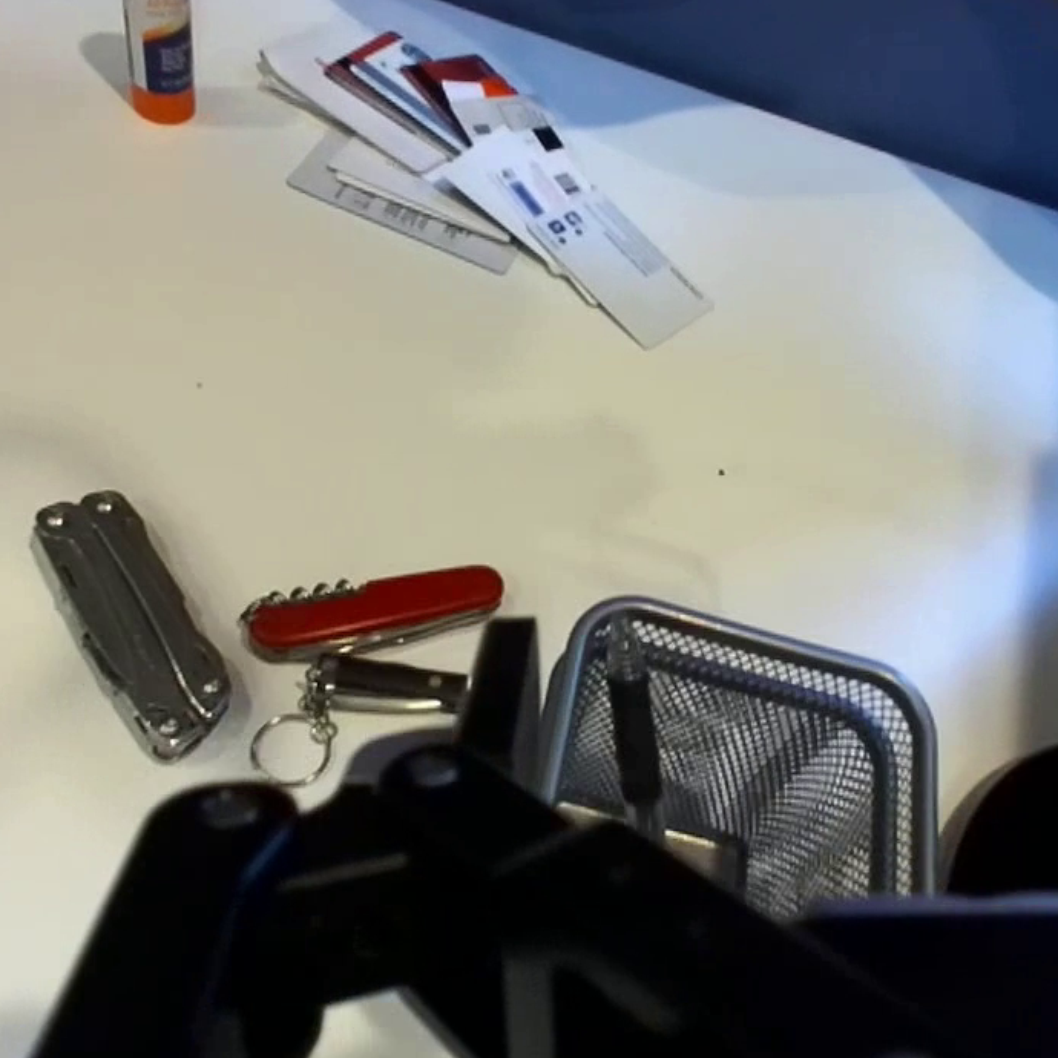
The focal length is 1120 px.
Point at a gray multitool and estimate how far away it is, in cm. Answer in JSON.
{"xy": [128, 629], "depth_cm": 36.4}
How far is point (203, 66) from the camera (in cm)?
52.4
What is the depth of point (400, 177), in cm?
51.6
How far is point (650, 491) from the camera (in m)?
0.468
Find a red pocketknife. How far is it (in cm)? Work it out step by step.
Pixel: (377, 609)
Edge pixels: (244, 635), (500, 596)
Size in pixels = √((500 − 244)² + (635 − 596)²) = 259 px
Physical size ≈ 8.9 cm
Depth = focal length × physical size ÷ size in pixels = 1120 × 8.9 ÷ 259 = 38.5 cm
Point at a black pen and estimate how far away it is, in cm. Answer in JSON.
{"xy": [635, 741], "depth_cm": 29.0}
